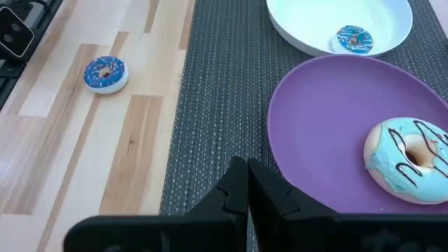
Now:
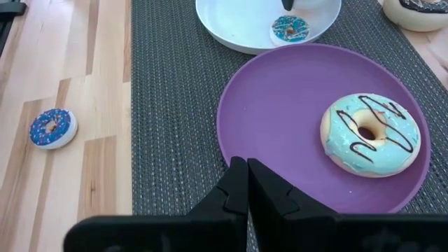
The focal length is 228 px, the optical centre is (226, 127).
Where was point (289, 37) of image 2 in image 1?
[352, 47]
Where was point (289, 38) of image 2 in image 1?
[352, 48]
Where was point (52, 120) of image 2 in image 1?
[107, 67]
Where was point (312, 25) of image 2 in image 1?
[376, 41]
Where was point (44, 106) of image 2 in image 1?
[99, 51]
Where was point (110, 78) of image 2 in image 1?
[167, 41]
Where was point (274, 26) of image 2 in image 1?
[339, 32]
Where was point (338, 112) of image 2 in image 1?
[390, 130]
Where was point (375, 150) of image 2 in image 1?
[421, 175]
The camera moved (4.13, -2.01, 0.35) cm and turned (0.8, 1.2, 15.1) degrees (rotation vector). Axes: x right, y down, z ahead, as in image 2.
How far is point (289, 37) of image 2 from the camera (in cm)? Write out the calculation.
Same point in image 1: (352, 47)
Lens distortion: small
Without the rotation = (352, 47) rotated by (-0.8, -1.2, -15.1) degrees = (321, 22)
Shift in x = 321 - 289 = 32 px
Pixels from centre = 321 - 226 = 95 px
Depth = (focal length * move right - pixels from centre * move ahead) / shift = (228 * 4.13 - 95 * 0.35) / 32 = (941.64 - 33.25) / 32 = 908.39 / 32 = 28.4 cm
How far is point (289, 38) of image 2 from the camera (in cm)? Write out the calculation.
Same point in image 1: (352, 48)
Lens distortion: small
Without the rotation = (352, 48) rotated by (-0.8, -1.2, -15.1) degrees = (321, 23)
Shift in x = 321 - 289 = 32 px
Pixels from centre = 321 - 226 = 95 px
Depth = (focal length * move right - pixels from centre * move ahead) / shift = (228 * 4.13 - 95 * 0.35) / 32 = (941.64 - 33.25) / 32 = 908.39 / 32 = 28.4 cm
